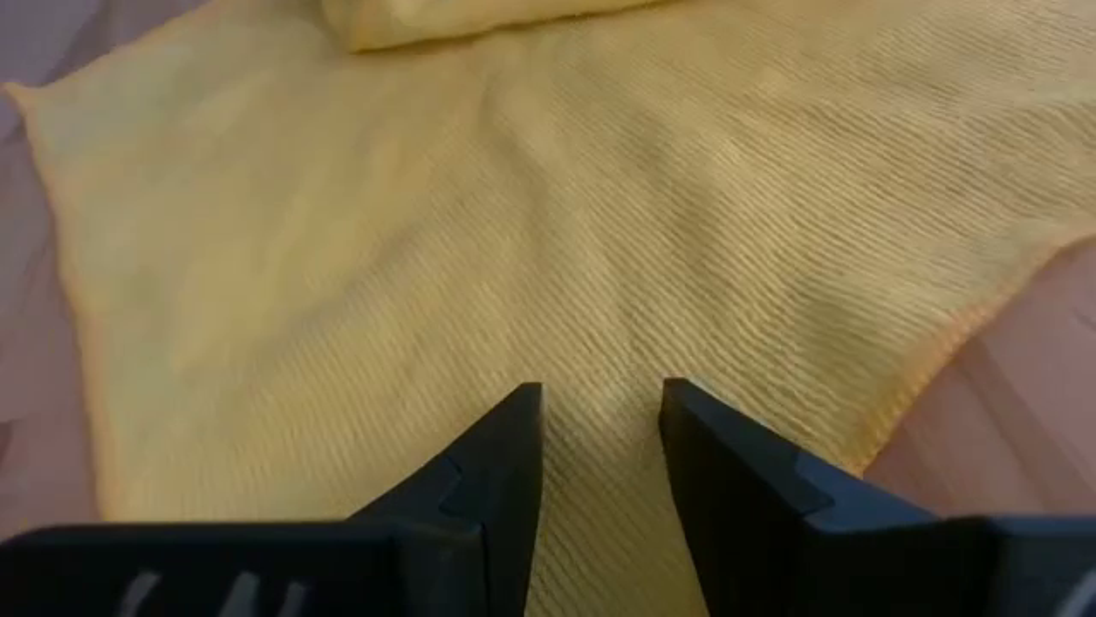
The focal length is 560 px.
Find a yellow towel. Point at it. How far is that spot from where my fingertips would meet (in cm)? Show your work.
Where the fingertips would meet: at (609, 405), depth ≈ 10.9 cm
Yellow towel: at (732, 194), depth ≈ 12.3 cm
Ahead = object depth - fingertip depth = 12.3 - 10.9 = 1.4 cm
Right of the fingertips ≈ 2.8 cm
Down from the fingertips ≈ -4.4 cm
Total distance = √(ahead² + right² + down²) = √(1.4² + 2.8² + (-4.4)²) = 5.4 cm
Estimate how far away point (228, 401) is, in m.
0.120
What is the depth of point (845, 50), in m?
0.140
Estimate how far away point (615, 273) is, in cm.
11.9
